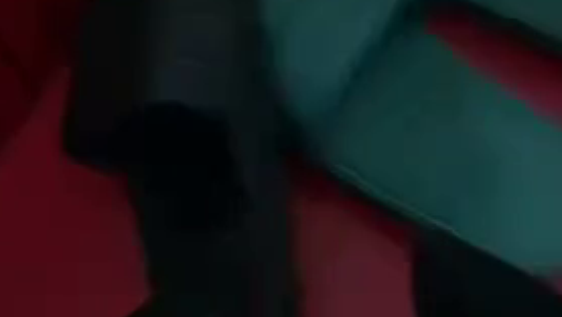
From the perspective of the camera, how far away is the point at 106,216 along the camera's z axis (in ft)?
1.100

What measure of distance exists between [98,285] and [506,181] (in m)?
0.202

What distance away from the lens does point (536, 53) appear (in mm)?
354

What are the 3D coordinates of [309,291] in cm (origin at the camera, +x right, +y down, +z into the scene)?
(1.4, 6.5, 32.2)

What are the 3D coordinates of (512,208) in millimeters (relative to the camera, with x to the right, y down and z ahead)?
(106, 23, 303)

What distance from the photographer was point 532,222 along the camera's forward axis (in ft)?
0.984

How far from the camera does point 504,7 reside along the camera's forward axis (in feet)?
1.143

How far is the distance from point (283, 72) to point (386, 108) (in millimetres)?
56

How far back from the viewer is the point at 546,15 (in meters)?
0.343

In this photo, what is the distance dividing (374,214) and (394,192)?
0.090ft

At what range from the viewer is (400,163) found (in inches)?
12.26

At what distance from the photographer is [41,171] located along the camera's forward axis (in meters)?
0.344

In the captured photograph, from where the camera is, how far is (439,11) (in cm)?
36.8

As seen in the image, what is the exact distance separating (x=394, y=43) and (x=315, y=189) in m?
0.084
